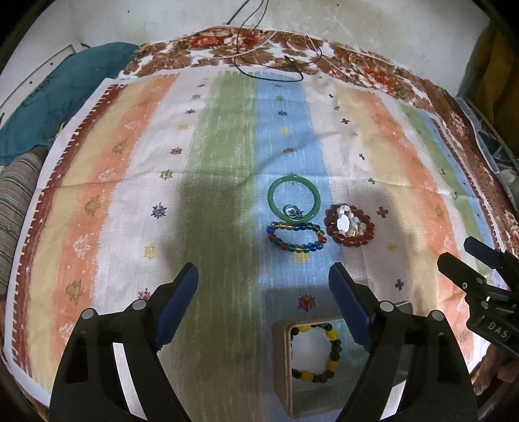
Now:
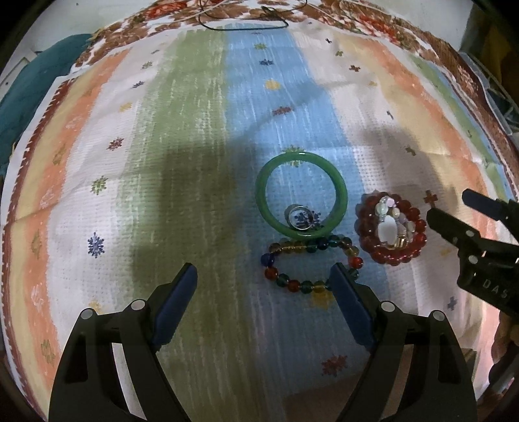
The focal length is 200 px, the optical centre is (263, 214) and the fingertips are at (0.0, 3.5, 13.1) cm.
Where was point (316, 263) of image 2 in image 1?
[298, 236]
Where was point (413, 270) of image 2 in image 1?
[363, 253]
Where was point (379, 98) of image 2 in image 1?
[356, 145]
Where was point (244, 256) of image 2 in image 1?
[258, 227]
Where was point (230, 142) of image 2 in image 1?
[255, 166]
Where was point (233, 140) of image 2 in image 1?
[257, 165]
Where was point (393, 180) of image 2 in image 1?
[354, 198]
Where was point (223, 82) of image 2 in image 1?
[253, 125]
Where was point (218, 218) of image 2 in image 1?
[245, 205]
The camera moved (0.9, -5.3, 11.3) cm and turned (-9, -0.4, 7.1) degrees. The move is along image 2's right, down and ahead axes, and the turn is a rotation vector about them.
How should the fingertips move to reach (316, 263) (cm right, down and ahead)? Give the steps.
Same point in image 1: (298, 236)
Lens distortion: small
With the camera's turn undone = (298, 236) rotated by (9, 0.4, -7.1) degrees = (300, 200)
Parallax in y = 200 − 263 = -63 px
Pixels from centre = 200 − 214 = -14 px
Depth = (focal length × move down − pixels from centre × move ahead) / parallax = (200 × (-5.3) − (-14) × 11.3) / (-63) = (-1060 − (-158.2)) / (-63) = -901.8 / (-63) = 14.3 cm
Right of the camera ≈ 4.0 cm
Down from the camera ≈ 3.7 cm
From the fingertips = (right, down, depth) − fingertips = (4.0, 3.7, 14.3) − (0.0, 3.5, 13.1) = (4.0, 0.2, 1.2) cm
Is that point where the fingertips would close? maybe
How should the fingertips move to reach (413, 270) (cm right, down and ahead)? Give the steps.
Same point in image 1: (363, 253)
Lens distortion: too large to triangulate
Depth ≈ 13.4 cm
Right of the camera ≈ 13.3 cm
Down from the camera ≈ 5.0 cm
From the fingertips = (right, down, depth) − fingertips = (13.3, 5.0, 13.4) − (0.0, 3.5, 13.1) = (13.3, 1.5, 0.3) cm
Is that point where the fingertips would close? no
